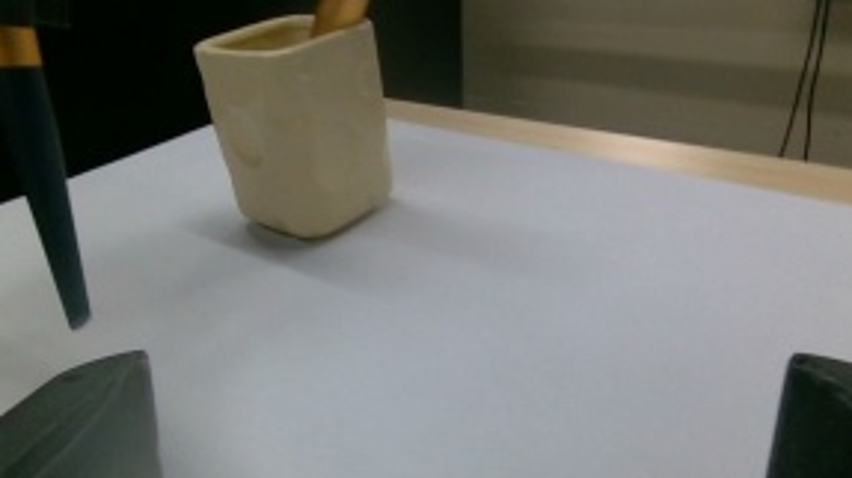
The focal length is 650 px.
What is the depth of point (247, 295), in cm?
34.1
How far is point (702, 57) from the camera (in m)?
1.345
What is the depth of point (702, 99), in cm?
138.6
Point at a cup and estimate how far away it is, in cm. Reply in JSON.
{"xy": [304, 123], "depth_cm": 34.0}
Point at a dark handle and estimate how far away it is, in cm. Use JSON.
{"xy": [48, 200], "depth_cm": 22.7}
